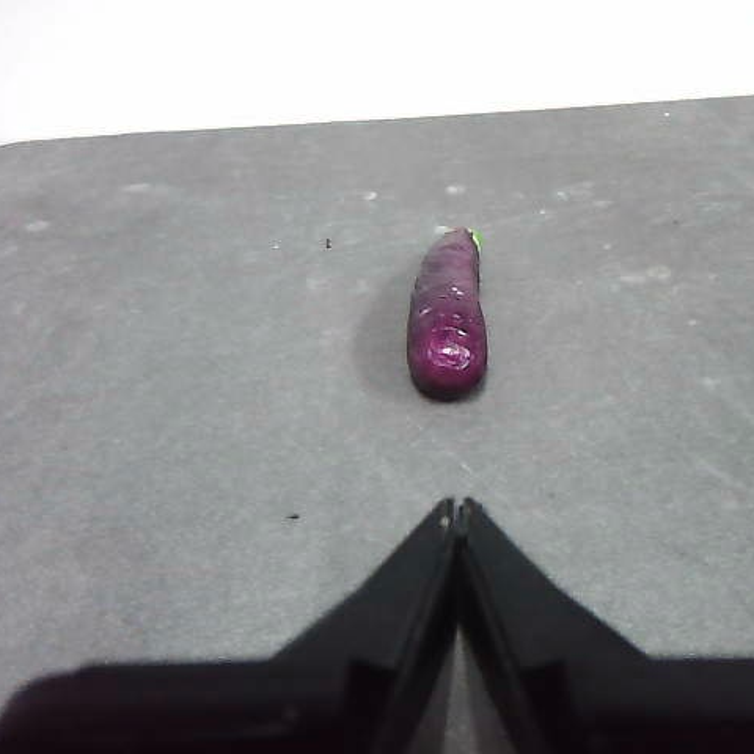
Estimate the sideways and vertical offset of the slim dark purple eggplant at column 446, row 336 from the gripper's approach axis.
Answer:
Left by 0.4 centimeters / down by 2.1 centimeters.
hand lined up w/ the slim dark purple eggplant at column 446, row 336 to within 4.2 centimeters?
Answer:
Yep.
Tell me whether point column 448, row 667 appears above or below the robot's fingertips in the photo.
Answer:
Below.
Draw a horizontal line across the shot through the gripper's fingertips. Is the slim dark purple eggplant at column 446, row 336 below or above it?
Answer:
Above.
